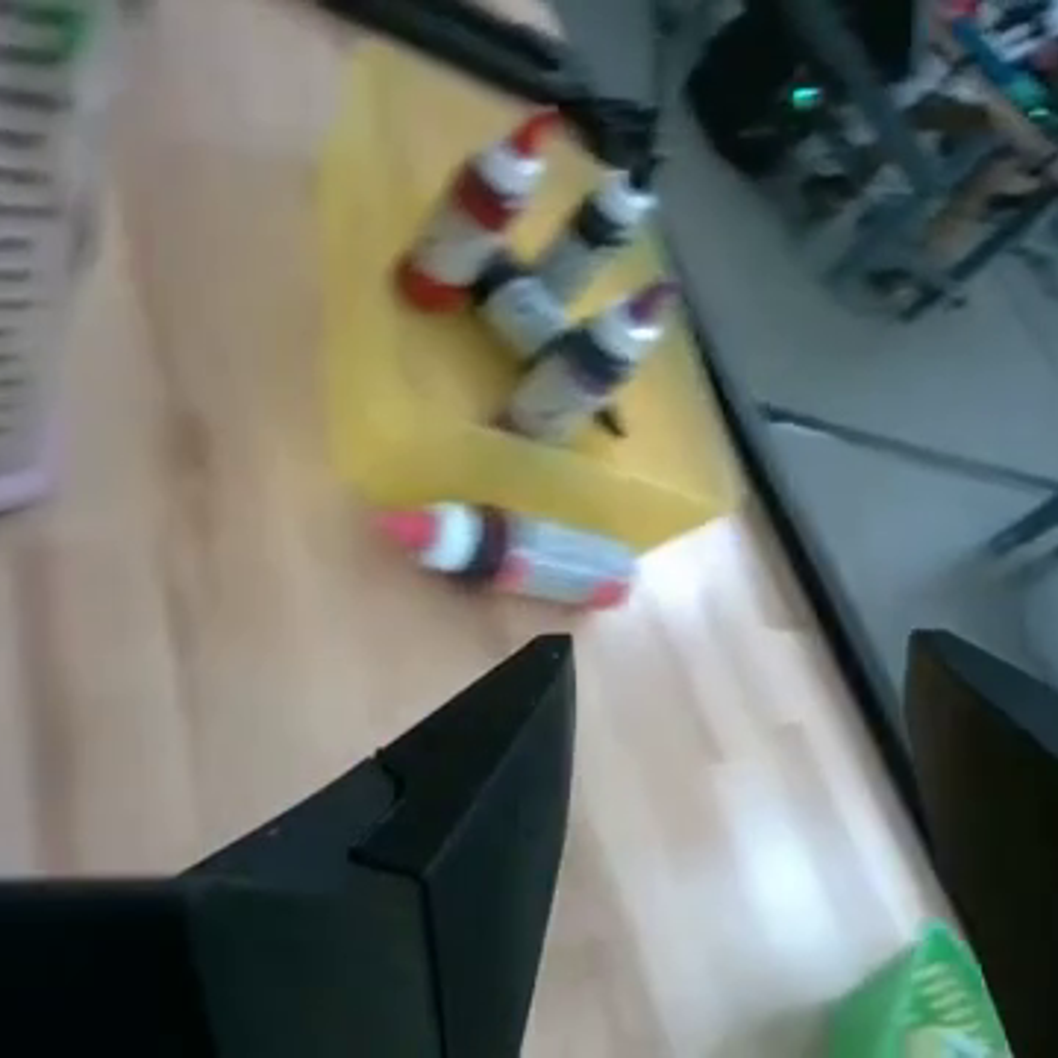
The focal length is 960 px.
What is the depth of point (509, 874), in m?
0.078
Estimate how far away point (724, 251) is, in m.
3.113
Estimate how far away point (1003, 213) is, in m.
3.607
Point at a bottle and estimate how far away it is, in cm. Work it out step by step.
Position in the image: (509, 553)
Endpoints: (379, 522), (634, 582)
Apparent size = sqrt((634 - 379)^2 + (582 - 522)^2) = 262 px
Actual size: about 11.5 cm
Distance = focal length * actual size / apparent size = 960 * 11.5 / 262 = 42.1 cm
